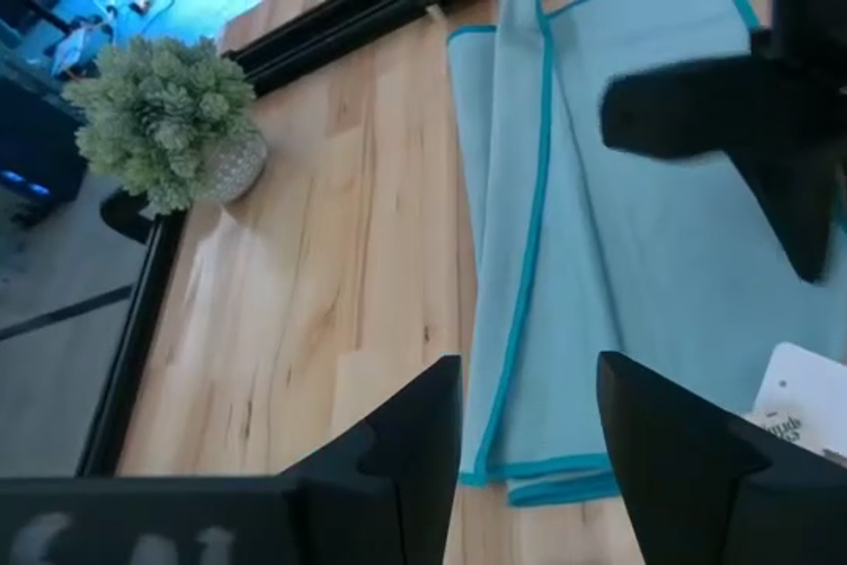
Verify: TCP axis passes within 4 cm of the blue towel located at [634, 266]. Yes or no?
No.
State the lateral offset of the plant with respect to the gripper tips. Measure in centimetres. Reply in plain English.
Around 24.8 cm left.
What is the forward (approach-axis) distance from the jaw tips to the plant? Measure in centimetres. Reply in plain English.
Looks like 30.9 cm.
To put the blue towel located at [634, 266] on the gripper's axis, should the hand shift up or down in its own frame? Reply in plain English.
Move the gripper down.
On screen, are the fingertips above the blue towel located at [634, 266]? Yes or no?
No.
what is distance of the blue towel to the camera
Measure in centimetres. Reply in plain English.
I'd say 28.4 cm.
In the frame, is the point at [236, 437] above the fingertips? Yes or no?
No.
